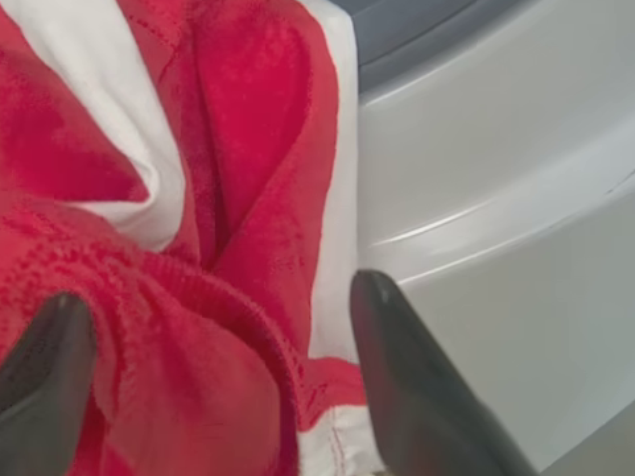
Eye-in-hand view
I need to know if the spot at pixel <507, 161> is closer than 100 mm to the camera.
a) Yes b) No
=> b) No
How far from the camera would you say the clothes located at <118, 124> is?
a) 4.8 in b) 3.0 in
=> a) 4.8 in
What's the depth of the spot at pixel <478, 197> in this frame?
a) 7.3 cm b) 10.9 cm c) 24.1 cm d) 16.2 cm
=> c) 24.1 cm
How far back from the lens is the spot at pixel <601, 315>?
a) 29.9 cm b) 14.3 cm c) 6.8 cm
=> a) 29.9 cm
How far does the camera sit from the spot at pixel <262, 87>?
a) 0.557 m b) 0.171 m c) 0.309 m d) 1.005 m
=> b) 0.171 m
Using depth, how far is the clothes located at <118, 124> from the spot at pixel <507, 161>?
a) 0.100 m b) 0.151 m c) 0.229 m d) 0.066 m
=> b) 0.151 m
